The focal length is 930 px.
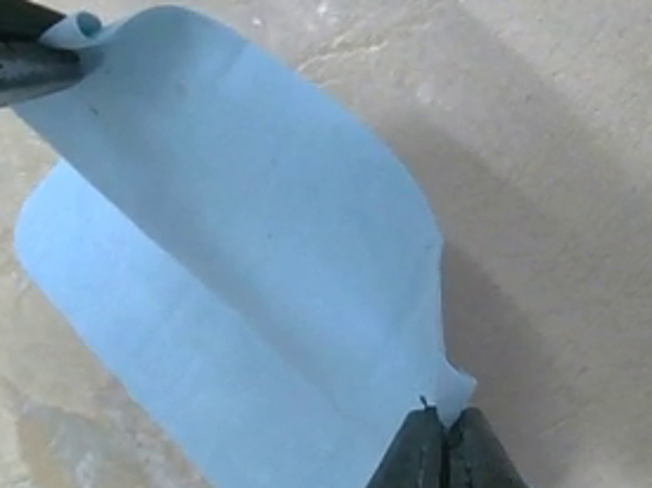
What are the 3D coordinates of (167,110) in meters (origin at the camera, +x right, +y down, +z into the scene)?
(-0.027, -0.023, 0.167)

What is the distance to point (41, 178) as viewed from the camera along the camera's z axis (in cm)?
24.1

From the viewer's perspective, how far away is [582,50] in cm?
18.9

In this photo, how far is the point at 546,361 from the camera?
0.191m

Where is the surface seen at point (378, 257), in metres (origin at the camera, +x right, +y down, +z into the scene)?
(0.009, 0.002, 0.158)

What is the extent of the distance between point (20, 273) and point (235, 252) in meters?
0.096

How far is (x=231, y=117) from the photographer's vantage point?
0.165 meters

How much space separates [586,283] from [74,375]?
0.128 metres

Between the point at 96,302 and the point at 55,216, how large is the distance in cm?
2.3

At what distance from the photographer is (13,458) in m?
0.245

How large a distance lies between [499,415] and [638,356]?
0.106 ft

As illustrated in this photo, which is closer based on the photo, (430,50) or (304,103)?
(304,103)

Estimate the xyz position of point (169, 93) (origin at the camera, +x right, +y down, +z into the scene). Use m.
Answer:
(-0.026, -0.025, 0.166)

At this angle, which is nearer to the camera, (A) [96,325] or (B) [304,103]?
(B) [304,103]

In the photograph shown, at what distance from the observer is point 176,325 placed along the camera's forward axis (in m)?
0.216

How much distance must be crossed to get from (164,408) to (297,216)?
0.271 ft

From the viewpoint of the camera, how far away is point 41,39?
0.155 meters

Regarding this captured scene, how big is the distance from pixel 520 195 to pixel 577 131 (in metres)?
0.018

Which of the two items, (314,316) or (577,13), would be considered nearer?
(314,316)

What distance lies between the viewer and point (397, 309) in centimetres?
15.5

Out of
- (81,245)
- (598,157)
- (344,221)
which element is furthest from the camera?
(81,245)

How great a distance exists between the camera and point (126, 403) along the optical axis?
232mm

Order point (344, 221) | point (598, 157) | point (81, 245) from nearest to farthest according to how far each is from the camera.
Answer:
point (344, 221) < point (598, 157) < point (81, 245)
